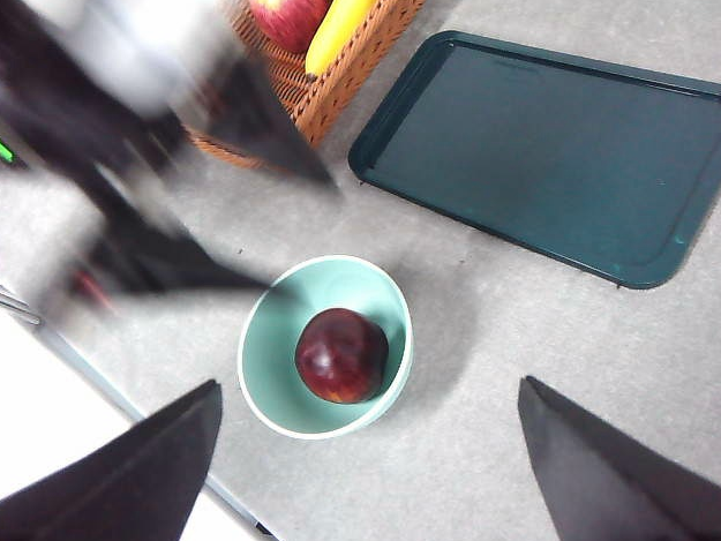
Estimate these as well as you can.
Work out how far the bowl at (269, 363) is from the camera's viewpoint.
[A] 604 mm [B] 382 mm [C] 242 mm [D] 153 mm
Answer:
[B]
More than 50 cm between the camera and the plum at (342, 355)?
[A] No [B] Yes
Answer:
[A]
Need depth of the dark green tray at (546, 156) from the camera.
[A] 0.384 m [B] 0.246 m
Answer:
[A]
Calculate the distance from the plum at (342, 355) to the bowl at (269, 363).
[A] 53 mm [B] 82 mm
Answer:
[B]
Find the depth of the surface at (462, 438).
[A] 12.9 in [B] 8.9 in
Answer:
[A]
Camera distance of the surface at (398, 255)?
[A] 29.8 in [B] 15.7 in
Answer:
[B]
